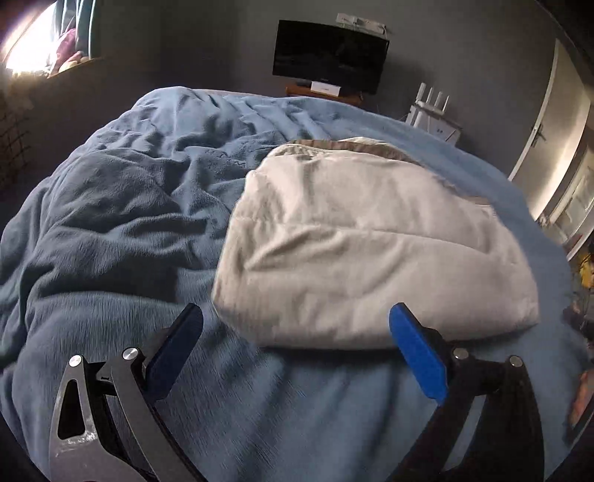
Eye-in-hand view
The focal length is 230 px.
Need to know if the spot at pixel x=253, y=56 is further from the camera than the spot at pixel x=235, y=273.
yes
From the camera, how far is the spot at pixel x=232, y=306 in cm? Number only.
19
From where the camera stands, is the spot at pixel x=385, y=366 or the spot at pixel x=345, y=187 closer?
spot at pixel x=385, y=366
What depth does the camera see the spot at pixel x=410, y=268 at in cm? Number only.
22
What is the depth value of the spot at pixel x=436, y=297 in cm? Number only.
21
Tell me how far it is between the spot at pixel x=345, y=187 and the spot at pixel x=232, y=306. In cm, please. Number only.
19
